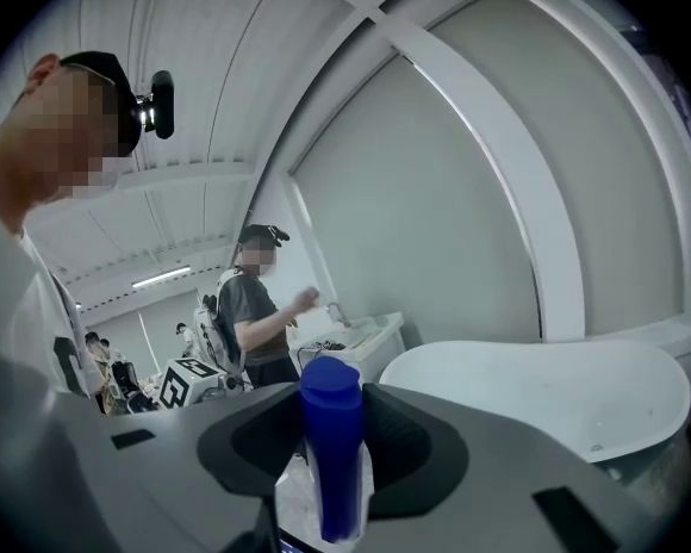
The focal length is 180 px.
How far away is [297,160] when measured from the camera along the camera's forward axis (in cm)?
177.7

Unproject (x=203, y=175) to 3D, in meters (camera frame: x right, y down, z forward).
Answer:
(-1.440, -1.067, 1.431)

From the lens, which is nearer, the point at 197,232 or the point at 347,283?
the point at 347,283

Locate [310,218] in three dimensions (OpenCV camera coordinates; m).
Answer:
(-0.371, -0.621, 1.869)

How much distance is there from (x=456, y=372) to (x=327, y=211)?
1614 mm

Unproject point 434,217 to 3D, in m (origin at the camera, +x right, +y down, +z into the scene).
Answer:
(0.547, -0.367, 1.040)

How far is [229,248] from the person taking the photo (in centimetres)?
342.3

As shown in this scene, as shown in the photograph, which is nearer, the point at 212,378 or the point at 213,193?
the point at 212,378

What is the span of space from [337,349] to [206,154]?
7.389 ft

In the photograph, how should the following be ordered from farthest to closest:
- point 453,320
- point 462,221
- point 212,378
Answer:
1. point 453,320
2. point 462,221
3. point 212,378

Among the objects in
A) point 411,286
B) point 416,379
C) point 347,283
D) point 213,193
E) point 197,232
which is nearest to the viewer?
point 416,379

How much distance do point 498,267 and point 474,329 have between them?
16.04 inches

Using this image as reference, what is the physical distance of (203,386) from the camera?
17.2 cm

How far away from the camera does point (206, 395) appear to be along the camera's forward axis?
169 mm

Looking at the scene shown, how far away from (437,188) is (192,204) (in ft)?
9.352

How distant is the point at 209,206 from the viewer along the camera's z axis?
2.162m

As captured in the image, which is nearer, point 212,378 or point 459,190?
point 212,378

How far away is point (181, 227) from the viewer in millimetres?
2183

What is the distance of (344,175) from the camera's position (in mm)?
1435

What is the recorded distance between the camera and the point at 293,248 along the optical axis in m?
1.902

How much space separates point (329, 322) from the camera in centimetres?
174.5

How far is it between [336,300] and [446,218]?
48.64 inches

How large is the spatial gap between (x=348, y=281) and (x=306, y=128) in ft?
5.037
